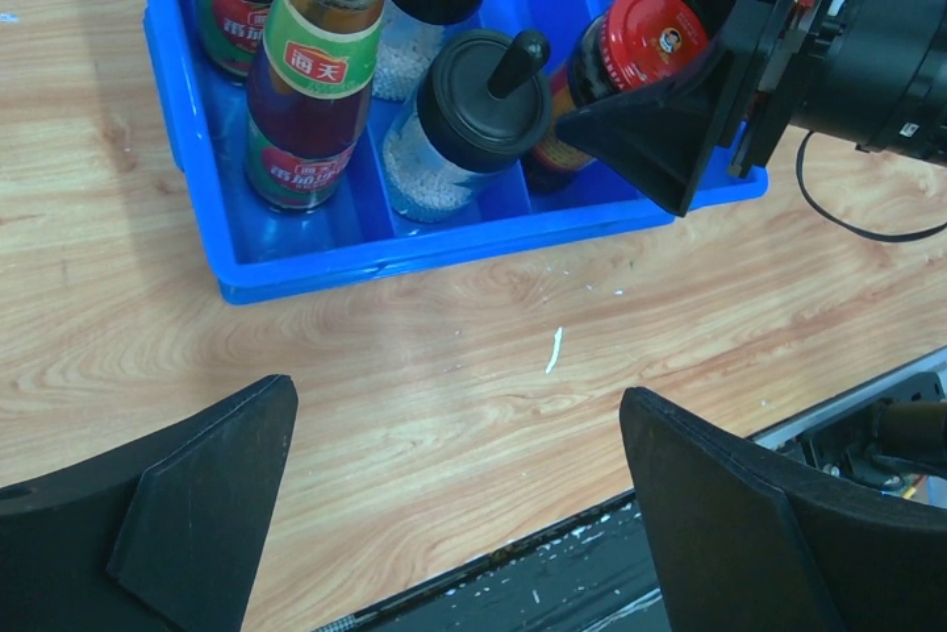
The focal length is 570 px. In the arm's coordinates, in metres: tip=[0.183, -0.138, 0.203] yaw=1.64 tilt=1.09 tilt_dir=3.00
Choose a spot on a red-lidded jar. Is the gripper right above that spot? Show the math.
Red-lidded jar: at (642, 40)
Spot straight below the gripper: (329, 406)
Gap right in the image ≈ 0.112 m
Gap up in the image ≈ 0.171 m
Image right, in the arm's axes = (cos(yaw), sin(yaw)) = (cos(1.64), sin(1.64)) = (-0.069, 0.998)
Image up, in the arm's axes = (-sin(yaw), cos(yaw)) = (-0.998, -0.069)
Move = gap right · image right + gap up · image up = 0.112 · (-0.069, 0.998) + 0.171 · (-0.998, -0.069) = (-0.178, 0.100) m
Target = tip + move = (0.183, -0.138) + (-0.178, 0.100) = (0.005, -0.038) m
Distance to move = √((-0.178)² + 0.100²) = 0.204 m
Lined up (within 0.02 m)? 0.204 ≥ 0.02, so no
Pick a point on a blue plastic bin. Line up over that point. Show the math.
Blue plastic bin: at (271, 269)
Spot straight below the gripper: (329, 406)
Gap right in the image ≈ -0.042 m
Gap up in the image ≈ 0.055 m
Image right, in the arm's axes = (cos(yaw), sin(yaw)) = (cos(1.64), sin(1.64)) = (-0.069, 0.998)
Image up, in the arm's axes = (-sin(yaw), cos(yaw)) = (-0.998, -0.069)
Move = gap right · image right + gap up · image up = -0.042 · (-0.069, 0.998) + 0.055 · (-0.998, -0.069) = (-0.052, -0.046) m
Target = tip + move = (0.183, -0.138) + (-0.052, -0.046) = (0.131, -0.184) m
Distance to move = √((-0.052)² + (-0.046)²) = 0.069 m
Lined up before moving (within 0.02 m)? 0.069 ≥ 0.02, so no
